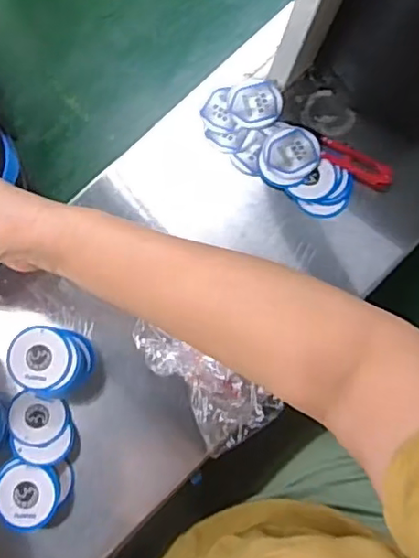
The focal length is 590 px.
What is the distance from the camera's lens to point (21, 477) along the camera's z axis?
44.4cm

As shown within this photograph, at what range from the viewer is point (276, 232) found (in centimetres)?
71.2

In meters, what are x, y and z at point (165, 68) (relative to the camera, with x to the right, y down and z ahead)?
(-0.045, -0.210, 0.577)

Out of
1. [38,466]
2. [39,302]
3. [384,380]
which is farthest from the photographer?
[39,302]

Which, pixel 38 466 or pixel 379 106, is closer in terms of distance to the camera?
pixel 38 466

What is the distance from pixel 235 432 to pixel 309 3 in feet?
1.07

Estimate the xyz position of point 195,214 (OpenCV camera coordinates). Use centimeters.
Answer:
(-2.0, -8.3, 74.8)

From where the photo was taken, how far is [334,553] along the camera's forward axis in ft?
1.01

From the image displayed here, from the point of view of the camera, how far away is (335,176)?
0.54 m

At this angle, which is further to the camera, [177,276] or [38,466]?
[38,466]

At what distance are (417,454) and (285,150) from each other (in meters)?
0.32

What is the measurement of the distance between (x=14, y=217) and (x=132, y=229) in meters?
0.07

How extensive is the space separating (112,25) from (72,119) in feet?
0.36

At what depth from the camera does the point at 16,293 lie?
0.50 meters

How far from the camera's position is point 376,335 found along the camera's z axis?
339 millimetres

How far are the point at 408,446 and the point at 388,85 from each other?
36.2 centimetres

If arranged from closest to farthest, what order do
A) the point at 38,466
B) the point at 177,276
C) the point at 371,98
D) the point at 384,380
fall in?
1. the point at 384,380
2. the point at 177,276
3. the point at 38,466
4. the point at 371,98

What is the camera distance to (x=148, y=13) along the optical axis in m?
0.59

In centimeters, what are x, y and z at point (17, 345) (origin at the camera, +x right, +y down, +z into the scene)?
(-14.7, 5.0, 43.7)

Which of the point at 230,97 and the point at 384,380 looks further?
the point at 230,97

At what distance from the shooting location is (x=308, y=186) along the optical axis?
532 mm

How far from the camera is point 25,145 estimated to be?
54.0 cm

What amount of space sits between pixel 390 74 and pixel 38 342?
374 mm
